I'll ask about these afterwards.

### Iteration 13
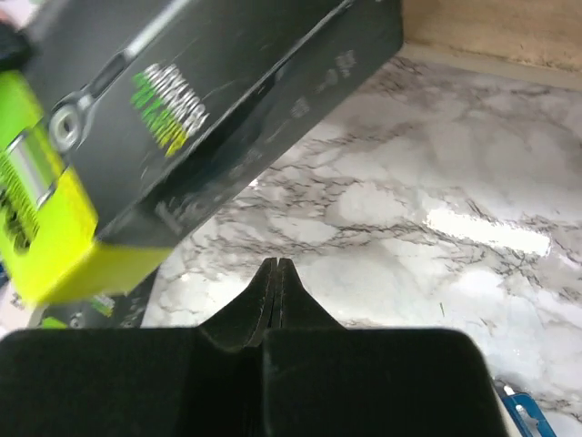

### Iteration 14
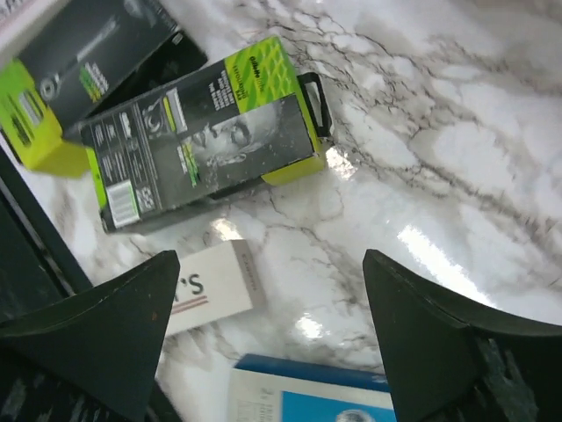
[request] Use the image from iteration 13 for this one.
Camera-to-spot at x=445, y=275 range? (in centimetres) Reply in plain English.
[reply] About 33.9 cm from the camera.

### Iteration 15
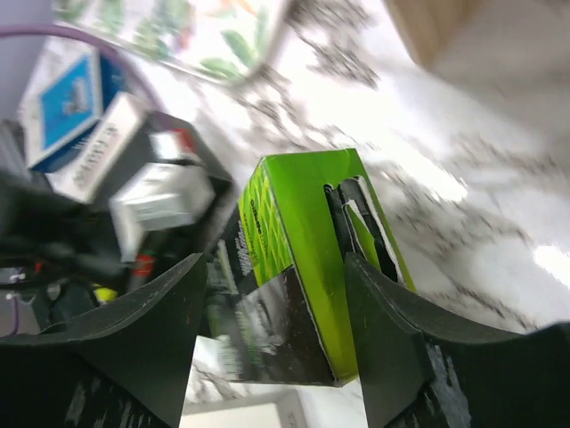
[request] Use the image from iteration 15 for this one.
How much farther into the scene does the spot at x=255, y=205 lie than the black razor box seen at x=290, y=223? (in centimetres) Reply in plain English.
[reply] Something like 2.4 cm.
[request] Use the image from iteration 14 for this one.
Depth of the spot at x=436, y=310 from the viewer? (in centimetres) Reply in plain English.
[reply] I'd say 8.1 cm.

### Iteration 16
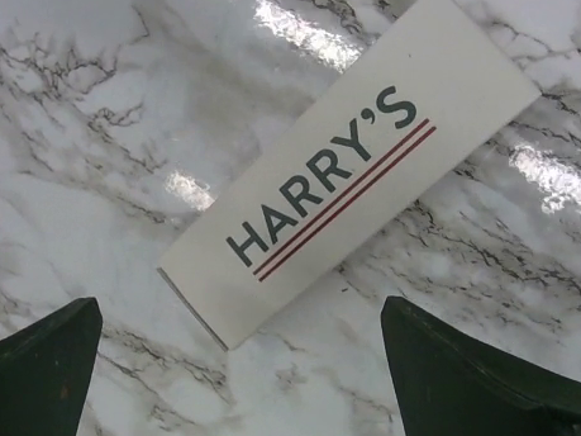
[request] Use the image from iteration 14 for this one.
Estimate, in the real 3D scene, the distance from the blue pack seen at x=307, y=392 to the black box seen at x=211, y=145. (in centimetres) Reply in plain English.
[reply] Roughly 19.4 cm.

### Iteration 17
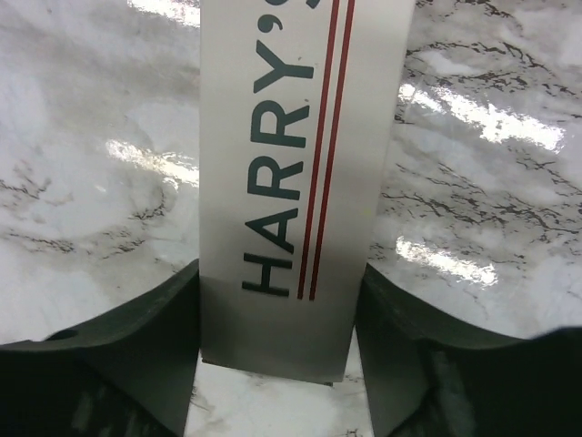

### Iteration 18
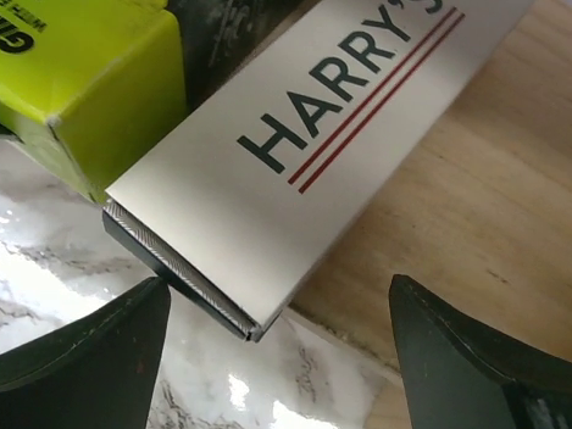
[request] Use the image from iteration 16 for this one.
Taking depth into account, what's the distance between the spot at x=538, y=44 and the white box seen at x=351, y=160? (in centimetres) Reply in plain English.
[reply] Looks like 9.1 cm.
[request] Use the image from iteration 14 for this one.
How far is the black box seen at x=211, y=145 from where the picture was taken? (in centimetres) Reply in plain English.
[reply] Maybe 25.7 cm.
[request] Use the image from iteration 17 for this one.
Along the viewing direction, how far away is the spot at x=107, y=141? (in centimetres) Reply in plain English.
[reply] 14.5 cm, roughly.
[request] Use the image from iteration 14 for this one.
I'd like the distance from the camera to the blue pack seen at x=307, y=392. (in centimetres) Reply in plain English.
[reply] It's roughly 24.9 cm from the lens.
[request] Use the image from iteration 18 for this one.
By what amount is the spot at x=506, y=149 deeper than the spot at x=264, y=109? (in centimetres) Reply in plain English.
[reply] 5.0 cm farther.
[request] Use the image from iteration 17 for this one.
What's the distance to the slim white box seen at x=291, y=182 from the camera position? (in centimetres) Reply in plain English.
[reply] The slim white box seen at x=291, y=182 sits about 10.8 cm away.
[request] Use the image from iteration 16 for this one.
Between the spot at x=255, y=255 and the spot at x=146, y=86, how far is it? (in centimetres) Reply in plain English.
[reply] Just about 11.1 cm.
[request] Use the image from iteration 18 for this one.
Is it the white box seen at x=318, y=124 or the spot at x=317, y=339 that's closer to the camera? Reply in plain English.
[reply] Closer: the white box seen at x=318, y=124
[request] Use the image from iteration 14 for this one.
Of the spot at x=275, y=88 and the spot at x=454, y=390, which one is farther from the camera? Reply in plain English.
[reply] It's the spot at x=275, y=88.
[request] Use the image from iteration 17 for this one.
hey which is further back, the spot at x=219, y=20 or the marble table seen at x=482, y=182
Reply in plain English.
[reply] Farther: the marble table seen at x=482, y=182
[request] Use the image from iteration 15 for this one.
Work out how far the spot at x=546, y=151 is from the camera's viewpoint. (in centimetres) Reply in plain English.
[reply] Estimated at 21.7 cm.
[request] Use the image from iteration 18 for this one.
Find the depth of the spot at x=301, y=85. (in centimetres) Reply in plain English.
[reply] 14.9 cm.
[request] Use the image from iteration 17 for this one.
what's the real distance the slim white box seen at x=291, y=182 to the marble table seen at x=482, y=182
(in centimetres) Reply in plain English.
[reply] It comes to 7.7 cm.
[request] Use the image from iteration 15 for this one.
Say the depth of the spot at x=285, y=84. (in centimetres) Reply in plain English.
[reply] Depth: 32.3 cm.
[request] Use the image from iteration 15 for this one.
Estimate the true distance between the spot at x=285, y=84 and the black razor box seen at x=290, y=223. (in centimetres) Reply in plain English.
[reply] Looks like 21.3 cm.
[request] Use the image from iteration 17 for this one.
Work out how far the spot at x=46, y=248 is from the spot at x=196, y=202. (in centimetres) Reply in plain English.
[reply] Looks like 8.0 cm.
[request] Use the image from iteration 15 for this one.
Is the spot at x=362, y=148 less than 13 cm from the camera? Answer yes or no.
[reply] No
